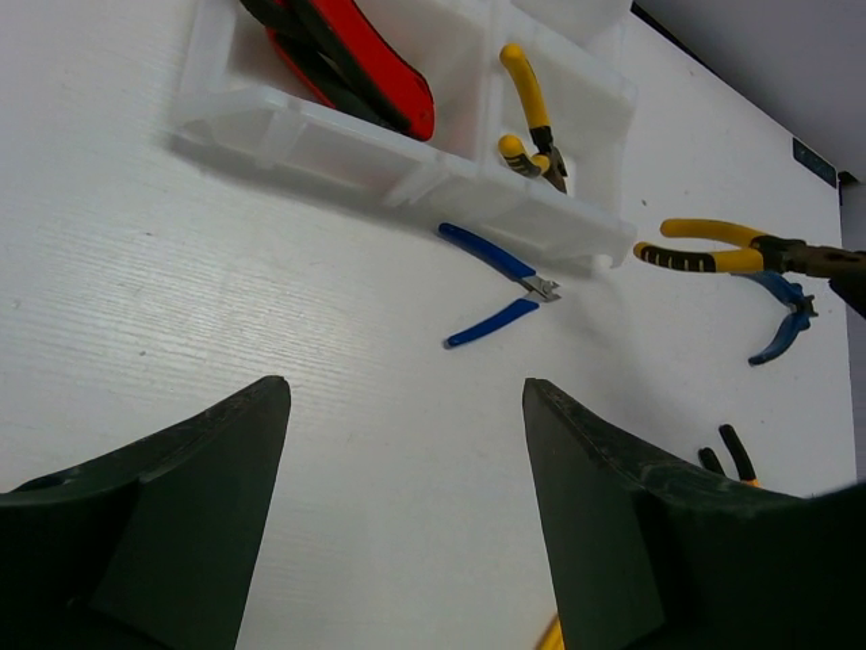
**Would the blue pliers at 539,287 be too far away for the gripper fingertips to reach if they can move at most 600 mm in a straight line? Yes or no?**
No.

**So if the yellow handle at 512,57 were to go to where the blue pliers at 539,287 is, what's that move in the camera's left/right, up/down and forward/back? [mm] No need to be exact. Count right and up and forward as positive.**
(+38, -138, +97)

